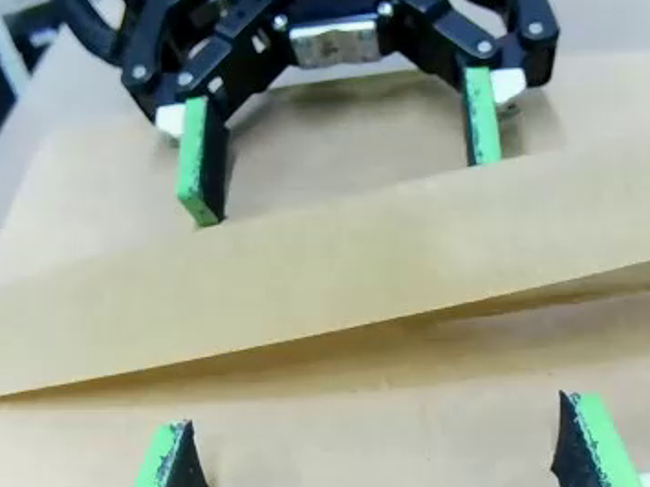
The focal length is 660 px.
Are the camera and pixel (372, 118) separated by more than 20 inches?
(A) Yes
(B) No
(B)

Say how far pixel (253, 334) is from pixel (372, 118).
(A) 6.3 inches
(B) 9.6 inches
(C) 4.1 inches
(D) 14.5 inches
(C)

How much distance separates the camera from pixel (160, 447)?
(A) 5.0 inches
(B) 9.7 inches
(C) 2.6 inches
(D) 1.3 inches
(A)

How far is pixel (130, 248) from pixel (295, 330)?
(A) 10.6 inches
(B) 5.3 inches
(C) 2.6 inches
(C)

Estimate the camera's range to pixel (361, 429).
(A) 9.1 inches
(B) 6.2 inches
(B)

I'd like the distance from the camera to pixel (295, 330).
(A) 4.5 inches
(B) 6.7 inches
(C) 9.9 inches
(B)

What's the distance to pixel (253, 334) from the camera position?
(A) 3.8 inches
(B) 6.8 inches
(B)

